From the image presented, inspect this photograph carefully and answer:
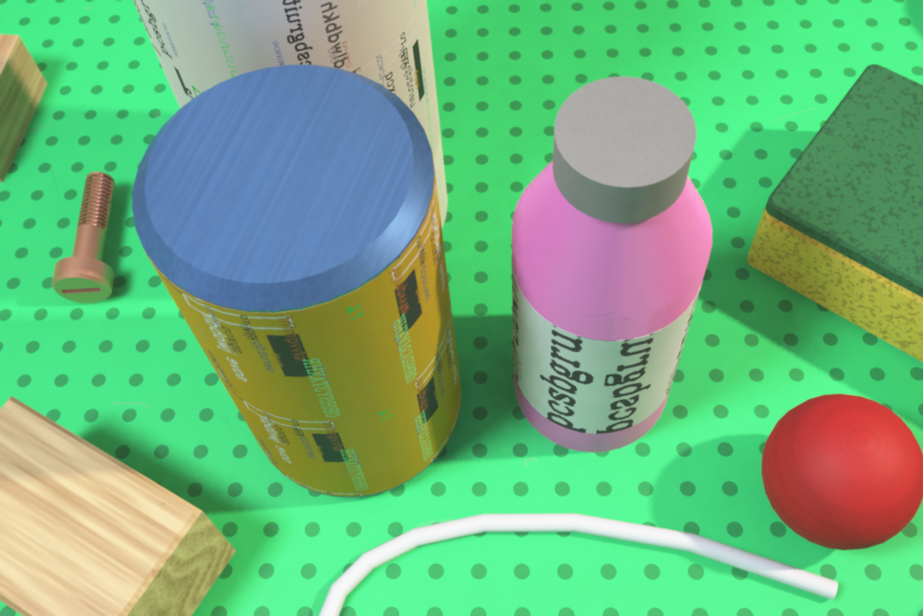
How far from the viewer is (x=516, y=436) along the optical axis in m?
0.32

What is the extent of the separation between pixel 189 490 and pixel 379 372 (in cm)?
10.4

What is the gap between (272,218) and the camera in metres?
0.21

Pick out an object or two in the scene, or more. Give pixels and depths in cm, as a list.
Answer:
- ball (843, 472): 26.4 cm
- bottle (607, 265): 23.0 cm

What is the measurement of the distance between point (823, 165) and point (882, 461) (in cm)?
9.9

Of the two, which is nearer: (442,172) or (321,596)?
(321,596)

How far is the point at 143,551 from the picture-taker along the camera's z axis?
26.4 centimetres

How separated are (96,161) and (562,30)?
0.18m

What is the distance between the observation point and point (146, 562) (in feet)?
0.86

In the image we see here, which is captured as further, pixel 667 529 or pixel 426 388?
pixel 667 529

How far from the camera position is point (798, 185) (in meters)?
0.31

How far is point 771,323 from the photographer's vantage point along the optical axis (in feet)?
1.09

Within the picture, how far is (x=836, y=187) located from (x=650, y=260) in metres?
0.11

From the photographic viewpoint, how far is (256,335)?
21.6 centimetres

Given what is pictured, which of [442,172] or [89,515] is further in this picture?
[442,172]

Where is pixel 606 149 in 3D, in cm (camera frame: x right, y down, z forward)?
(3.1, -3.3, 21.5)

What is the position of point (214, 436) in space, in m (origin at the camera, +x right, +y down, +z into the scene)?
(-0.078, 0.041, 0.322)

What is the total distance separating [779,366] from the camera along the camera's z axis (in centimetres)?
32.4
